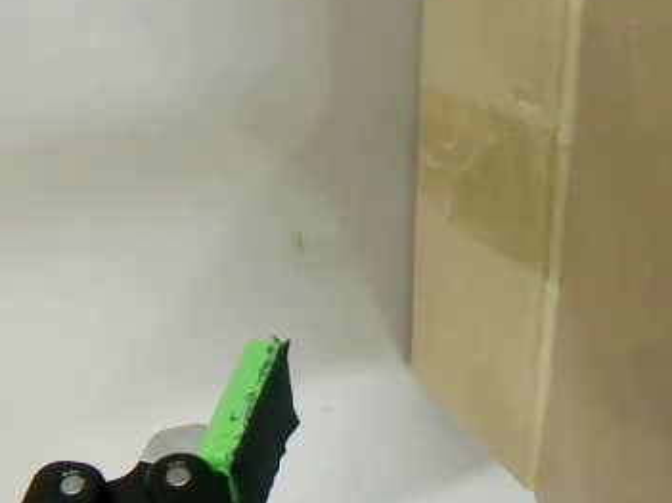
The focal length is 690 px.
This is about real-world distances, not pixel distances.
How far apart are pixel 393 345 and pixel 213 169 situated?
0.427 ft

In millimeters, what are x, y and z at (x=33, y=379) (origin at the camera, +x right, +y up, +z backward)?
(-131, -56, -277)

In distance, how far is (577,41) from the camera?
0.623ft

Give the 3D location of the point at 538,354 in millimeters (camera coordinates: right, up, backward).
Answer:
(72, -38, -241)

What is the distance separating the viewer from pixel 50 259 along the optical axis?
0.26 m

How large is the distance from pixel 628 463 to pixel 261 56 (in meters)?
0.20

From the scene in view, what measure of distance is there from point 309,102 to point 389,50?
1.66 inches

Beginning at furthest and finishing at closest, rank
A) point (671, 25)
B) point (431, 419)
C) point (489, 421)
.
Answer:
1. point (431, 419)
2. point (489, 421)
3. point (671, 25)

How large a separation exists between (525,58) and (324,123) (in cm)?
9.9

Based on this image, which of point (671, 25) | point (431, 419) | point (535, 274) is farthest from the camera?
point (431, 419)

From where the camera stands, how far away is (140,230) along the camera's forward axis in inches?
10.82

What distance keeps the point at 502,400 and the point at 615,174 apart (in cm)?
13.4

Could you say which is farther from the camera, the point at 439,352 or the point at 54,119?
the point at 439,352

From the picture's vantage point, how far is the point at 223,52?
0.26 m

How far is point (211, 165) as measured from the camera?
27.7cm

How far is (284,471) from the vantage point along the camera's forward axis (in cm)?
34.6

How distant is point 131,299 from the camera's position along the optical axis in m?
0.28

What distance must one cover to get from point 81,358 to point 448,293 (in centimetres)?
16.2

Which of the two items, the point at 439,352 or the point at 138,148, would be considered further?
the point at 439,352

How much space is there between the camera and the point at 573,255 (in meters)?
0.19

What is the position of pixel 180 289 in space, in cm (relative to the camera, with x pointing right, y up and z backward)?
(-6.6, -1.7, -29.1)

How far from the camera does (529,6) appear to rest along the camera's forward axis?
0.21 meters

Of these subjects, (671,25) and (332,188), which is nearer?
(671,25)
